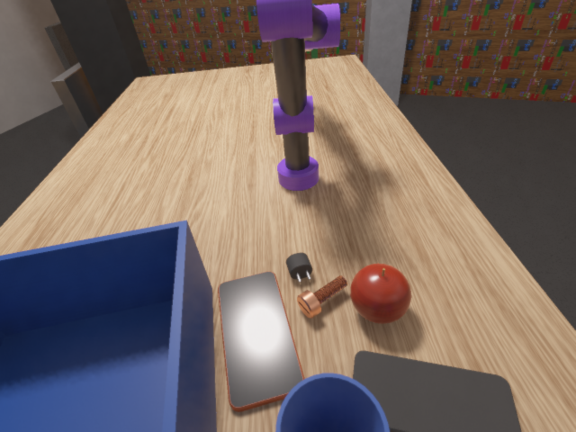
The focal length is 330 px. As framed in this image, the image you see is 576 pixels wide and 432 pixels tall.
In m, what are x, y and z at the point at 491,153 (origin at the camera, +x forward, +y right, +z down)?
(1.883, 1.164, -0.357)

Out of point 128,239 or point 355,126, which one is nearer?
point 128,239

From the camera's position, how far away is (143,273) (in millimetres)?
383

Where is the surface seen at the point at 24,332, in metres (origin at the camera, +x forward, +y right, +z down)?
(0.404, -0.322, 0.143)

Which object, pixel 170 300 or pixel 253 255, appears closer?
pixel 170 300

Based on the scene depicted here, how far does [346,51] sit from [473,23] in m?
0.878

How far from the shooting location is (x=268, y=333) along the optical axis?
1.217 feet

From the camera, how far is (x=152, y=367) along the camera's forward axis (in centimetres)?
35.6

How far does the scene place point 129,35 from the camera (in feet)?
6.397

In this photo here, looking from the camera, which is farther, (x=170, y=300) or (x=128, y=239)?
(x=170, y=300)

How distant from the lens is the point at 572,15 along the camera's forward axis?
201.2cm

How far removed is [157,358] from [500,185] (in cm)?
179.5

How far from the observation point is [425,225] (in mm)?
493

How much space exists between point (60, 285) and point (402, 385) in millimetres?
379

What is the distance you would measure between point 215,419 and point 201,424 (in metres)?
0.057

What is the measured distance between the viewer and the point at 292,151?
55.0cm

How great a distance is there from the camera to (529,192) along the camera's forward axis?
5.241 ft
